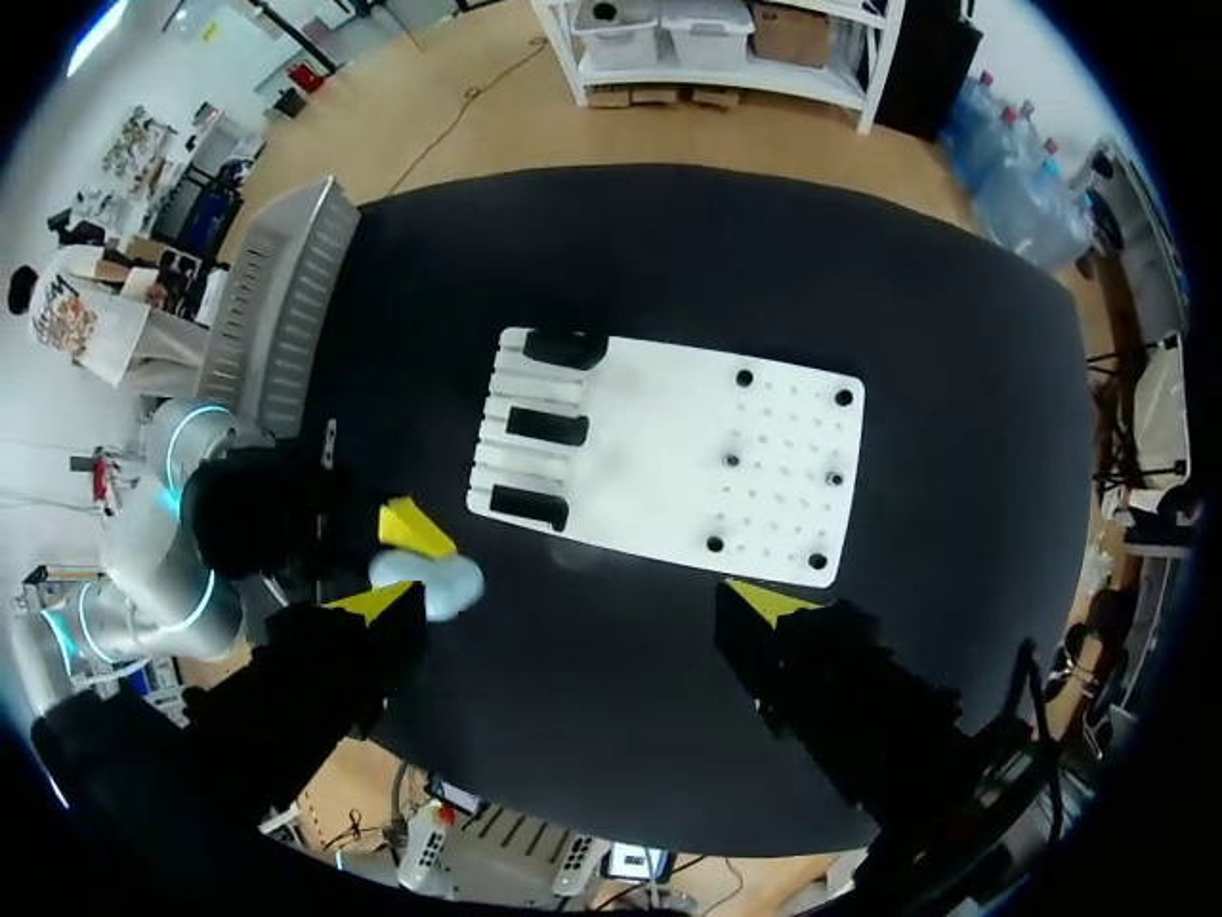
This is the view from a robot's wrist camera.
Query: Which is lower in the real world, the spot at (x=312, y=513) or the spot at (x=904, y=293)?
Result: the spot at (x=904, y=293)
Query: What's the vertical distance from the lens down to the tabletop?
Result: 29.7 cm
